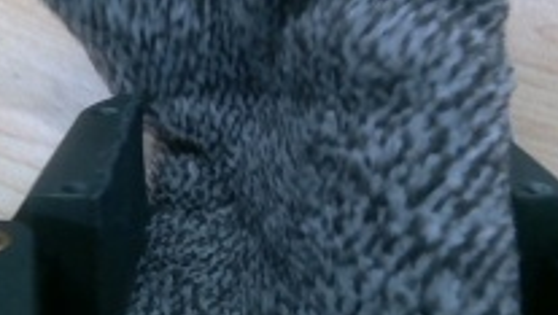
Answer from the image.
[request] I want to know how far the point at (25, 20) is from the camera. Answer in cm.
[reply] About 13.9 centimetres
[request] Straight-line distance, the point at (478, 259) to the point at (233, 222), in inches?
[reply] About 1.5 inches
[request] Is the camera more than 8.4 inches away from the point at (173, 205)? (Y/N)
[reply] N
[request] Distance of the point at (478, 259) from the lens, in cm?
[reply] About 6.2 centimetres
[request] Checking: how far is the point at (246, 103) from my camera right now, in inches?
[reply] About 3.3 inches
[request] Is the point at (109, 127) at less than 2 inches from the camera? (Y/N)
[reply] N
